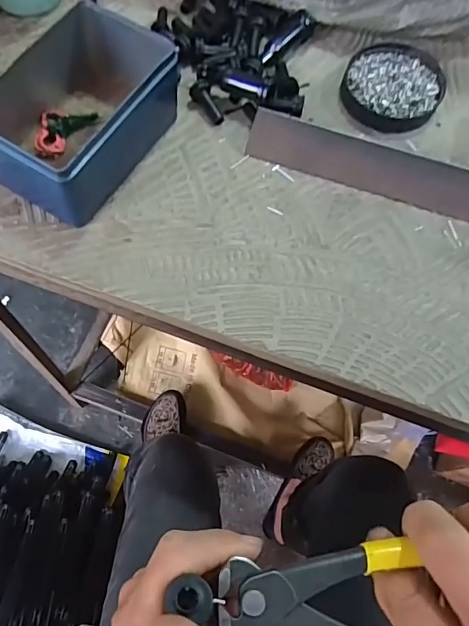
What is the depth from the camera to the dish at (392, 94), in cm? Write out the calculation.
Edge pixels: (339, 88), (445, 88)
Actual size parallel to the image plane ≈ 9.3 cm
Size in pixels = 445 - 339 = 106 px
Focal length ≈ 460 px
Depth = focal length × actual size / size in pixels = 460 × 9.3 / 106 = 40.4 cm
